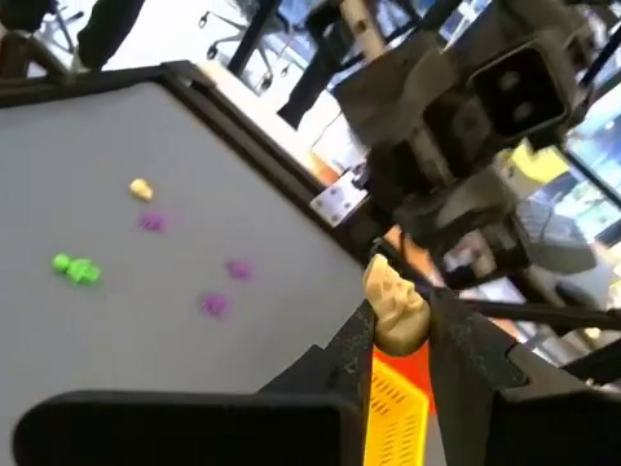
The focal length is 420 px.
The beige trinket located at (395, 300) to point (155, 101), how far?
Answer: Approximately 577 millimeters.
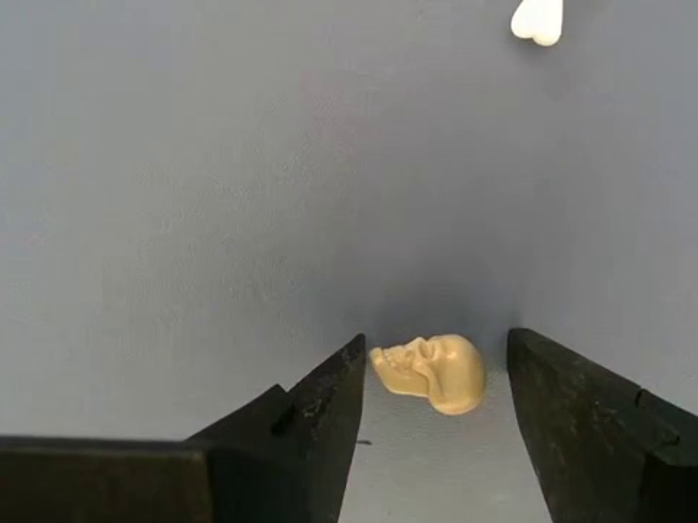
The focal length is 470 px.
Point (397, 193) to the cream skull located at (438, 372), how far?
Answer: Approximately 39 millimeters.
